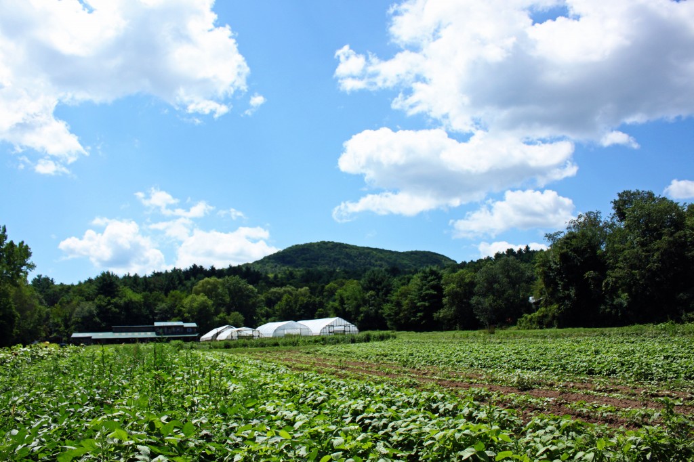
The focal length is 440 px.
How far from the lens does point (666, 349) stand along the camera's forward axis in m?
17.0

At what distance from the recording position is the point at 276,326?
210 feet

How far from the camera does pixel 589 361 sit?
16.0 metres

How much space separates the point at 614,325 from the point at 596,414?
41328 mm

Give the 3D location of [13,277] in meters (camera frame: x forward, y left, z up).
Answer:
(41.53, 31.31, -4.36)

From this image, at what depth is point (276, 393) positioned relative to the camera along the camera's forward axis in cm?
714

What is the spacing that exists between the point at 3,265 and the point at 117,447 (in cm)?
4843

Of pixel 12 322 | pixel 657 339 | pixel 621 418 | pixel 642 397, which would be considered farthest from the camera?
pixel 12 322

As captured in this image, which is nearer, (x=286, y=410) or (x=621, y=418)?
(x=286, y=410)

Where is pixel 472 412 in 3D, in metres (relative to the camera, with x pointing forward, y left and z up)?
(5.80, -1.65, -2.38)

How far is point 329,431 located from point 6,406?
154 inches

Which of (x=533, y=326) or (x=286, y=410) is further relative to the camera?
(x=533, y=326)

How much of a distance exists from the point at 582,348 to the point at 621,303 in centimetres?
2764

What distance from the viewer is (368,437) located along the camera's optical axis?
401cm

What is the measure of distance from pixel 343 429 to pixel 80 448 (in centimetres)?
231

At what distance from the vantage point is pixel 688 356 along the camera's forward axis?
15.0 metres

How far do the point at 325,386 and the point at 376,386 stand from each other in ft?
3.84

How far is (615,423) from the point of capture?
27.0 ft

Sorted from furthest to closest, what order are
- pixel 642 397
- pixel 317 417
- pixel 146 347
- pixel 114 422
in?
pixel 146 347, pixel 642 397, pixel 317 417, pixel 114 422

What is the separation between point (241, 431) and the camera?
3912 millimetres

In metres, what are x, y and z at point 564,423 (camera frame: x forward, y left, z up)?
(4.92, -2.42, -2.14)

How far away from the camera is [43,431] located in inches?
151

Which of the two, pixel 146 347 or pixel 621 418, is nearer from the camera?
pixel 621 418
